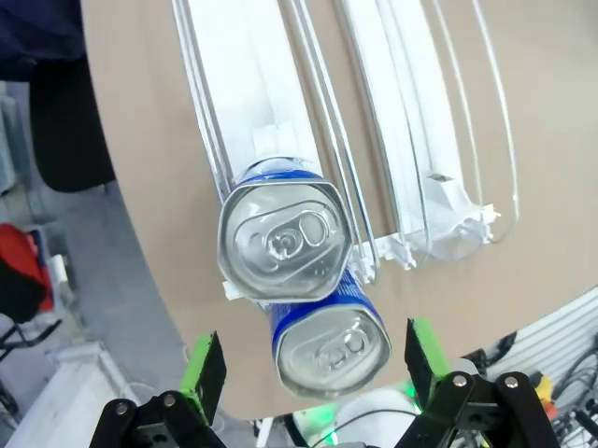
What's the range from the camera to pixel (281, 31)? 21.8 centimetres
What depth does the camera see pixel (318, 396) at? 14.5 centimetres
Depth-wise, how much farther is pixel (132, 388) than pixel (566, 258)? 104.4 centimetres
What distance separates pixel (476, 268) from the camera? 29.9 centimetres
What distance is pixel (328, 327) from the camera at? 13.5 centimetres
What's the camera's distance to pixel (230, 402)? 31.5 centimetres
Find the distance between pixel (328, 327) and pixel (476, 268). 22.8 centimetres
